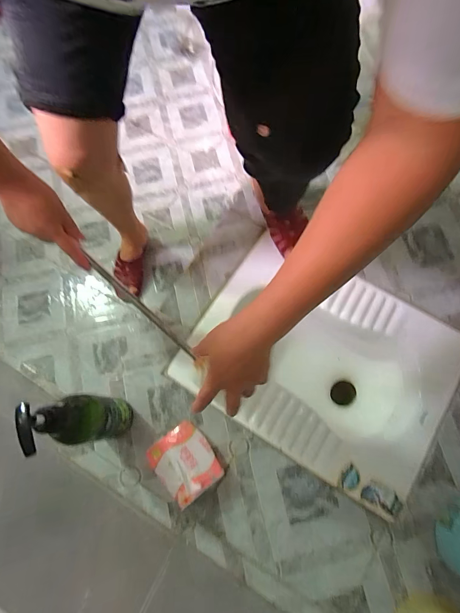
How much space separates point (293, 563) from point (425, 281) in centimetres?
62.2

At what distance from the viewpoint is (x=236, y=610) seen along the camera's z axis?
458 mm

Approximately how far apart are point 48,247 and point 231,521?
950 millimetres

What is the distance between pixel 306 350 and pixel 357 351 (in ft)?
0.450

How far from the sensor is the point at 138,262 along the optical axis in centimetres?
94.4

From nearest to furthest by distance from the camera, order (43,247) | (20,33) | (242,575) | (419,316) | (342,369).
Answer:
(20,33)
(242,575)
(419,316)
(342,369)
(43,247)

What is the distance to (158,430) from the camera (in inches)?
22.58

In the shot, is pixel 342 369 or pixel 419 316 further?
pixel 342 369

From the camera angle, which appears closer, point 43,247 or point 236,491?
point 236,491

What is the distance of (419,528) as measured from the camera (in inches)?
19.34

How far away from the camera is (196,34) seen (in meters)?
1.273

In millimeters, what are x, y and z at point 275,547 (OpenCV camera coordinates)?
(80, 424, 495)

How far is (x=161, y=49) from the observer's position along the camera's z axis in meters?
1.218

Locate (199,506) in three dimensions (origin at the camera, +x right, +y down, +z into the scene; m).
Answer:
(-0.056, 0.370, 0.528)

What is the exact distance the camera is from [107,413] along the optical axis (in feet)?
1.566

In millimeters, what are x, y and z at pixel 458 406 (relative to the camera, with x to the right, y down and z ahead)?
(449, 197, 562)

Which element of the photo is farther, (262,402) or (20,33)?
(262,402)

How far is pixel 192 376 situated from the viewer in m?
0.606

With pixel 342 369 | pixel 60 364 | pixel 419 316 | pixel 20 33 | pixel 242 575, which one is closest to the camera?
pixel 20 33

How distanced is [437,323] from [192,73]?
122.5 cm

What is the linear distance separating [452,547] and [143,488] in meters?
0.537

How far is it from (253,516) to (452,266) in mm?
667

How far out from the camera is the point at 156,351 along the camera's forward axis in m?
0.629
